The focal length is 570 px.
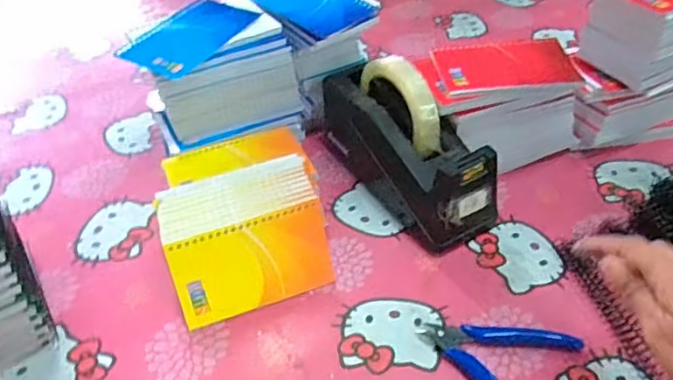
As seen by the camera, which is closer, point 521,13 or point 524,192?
point 524,192

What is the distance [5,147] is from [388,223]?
0.464 meters

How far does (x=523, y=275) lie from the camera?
51.0cm

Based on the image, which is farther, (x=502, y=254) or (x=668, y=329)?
(x=502, y=254)

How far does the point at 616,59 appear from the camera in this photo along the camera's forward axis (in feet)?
1.865

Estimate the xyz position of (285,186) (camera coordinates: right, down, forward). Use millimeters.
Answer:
(-45, -3, 499)

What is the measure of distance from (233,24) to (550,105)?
1.089ft

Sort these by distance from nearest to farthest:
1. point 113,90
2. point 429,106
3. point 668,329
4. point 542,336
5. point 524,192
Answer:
point 668,329, point 542,336, point 429,106, point 524,192, point 113,90

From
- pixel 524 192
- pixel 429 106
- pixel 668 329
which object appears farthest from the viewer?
pixel 524 192

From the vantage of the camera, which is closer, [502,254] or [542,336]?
[542,336]

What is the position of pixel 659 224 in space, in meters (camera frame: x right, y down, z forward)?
(0.289, 0.031, 0.513)

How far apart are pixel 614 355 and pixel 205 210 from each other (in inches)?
13.64

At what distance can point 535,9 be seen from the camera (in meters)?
0.900

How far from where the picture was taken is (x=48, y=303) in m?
0.498

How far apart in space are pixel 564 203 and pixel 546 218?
3.2 centimetres

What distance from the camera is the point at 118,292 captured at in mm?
511

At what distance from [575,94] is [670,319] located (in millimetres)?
335

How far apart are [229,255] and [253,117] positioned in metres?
0.180

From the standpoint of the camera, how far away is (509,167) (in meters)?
0.627

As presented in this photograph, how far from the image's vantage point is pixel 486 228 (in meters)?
0.546

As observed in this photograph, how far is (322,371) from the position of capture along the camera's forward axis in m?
0.445

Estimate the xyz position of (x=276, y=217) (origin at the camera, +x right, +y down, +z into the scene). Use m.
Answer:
(-0.050, 0.023, 0.477)

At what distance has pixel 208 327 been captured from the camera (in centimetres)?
48.0
